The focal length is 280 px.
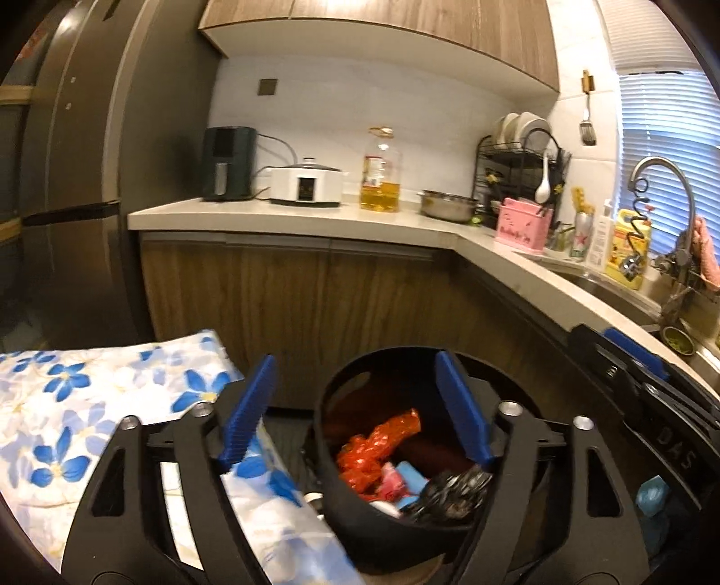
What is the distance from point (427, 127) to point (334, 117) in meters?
0.440

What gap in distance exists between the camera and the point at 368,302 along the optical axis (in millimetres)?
791

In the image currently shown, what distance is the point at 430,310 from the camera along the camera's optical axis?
81.3 centimetres

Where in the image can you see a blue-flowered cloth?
(89, 405)

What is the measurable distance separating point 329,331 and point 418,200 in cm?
78.0

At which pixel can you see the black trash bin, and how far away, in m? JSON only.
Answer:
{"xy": [332, 477], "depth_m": 0.156}

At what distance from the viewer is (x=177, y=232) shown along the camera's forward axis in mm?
656

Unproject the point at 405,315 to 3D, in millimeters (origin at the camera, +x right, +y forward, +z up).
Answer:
(147, 819, -85)

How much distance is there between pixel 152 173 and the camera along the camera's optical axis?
26.61 inches

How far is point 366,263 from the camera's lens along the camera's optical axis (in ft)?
2.452

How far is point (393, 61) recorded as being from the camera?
0.954m

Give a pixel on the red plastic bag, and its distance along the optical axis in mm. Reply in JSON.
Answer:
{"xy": [378, 446], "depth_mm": 302}

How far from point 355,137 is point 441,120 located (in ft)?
1.415

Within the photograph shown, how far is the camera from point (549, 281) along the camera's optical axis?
37.0cm

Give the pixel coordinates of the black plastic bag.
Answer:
(450, 493)

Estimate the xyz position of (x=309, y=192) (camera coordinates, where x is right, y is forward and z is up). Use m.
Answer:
(-0.159, 0.876, 0.316)

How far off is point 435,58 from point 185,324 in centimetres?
142.7

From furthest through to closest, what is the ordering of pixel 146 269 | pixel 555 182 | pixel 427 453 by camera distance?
pixel 555 182, pixel 146 269, pixel 427 453

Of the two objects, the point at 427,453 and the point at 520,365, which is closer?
the point at 427,453

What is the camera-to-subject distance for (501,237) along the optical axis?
718 mm

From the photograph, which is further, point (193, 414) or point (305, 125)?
point (305, 125)
